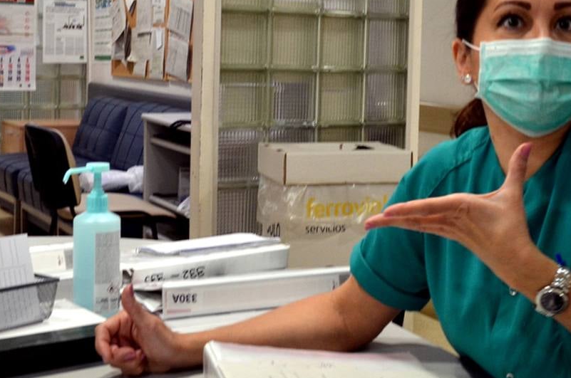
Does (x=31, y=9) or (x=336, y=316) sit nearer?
(x=336, y=316)

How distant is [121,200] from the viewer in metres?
5.22

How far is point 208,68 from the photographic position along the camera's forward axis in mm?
3557

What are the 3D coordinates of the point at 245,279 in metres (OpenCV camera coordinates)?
(-0.07, 0.17, 1.76)

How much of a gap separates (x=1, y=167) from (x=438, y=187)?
5.98m

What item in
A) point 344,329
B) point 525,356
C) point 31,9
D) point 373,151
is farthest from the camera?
point 31,9

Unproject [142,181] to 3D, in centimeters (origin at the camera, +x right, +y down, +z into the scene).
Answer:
(-83, -5, 562)

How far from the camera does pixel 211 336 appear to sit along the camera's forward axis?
1.49 metres

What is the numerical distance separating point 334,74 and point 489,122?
249 cm

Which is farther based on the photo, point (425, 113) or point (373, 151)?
point (425, 113)

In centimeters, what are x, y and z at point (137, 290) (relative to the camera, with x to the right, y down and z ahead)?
(-28, 19, 182)

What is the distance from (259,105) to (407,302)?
2.32 meters

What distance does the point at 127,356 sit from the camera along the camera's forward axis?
1429 mm

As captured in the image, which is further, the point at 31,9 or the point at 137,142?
the point at 31,9

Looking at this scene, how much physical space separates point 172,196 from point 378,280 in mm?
3880

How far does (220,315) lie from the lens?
68.3 inches

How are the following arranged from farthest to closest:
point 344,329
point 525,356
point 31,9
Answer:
point 31,9
point 344,329
point 525,356

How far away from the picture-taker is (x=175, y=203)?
16.6ft

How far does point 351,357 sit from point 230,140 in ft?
7.70

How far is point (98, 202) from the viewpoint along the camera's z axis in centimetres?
164

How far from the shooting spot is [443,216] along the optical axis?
1.18 meters

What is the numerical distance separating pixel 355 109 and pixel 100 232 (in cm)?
245

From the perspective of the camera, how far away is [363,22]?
3925mm
